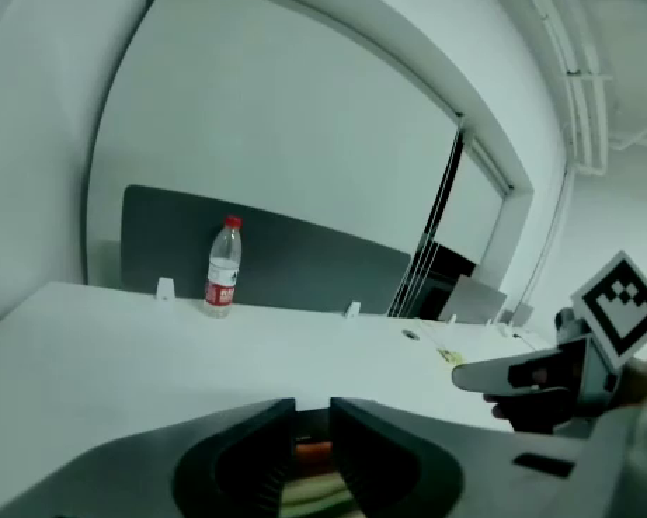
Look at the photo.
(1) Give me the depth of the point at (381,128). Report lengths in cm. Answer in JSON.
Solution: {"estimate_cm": 71.8}
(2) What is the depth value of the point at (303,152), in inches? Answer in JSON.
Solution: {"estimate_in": 25.2}
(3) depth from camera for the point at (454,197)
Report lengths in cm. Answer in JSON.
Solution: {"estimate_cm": 106.4}
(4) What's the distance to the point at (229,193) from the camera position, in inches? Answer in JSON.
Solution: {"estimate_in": 23.0}
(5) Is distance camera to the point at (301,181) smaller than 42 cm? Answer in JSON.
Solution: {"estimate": false}
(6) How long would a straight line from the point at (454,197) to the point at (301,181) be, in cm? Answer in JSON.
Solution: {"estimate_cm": 88.1}
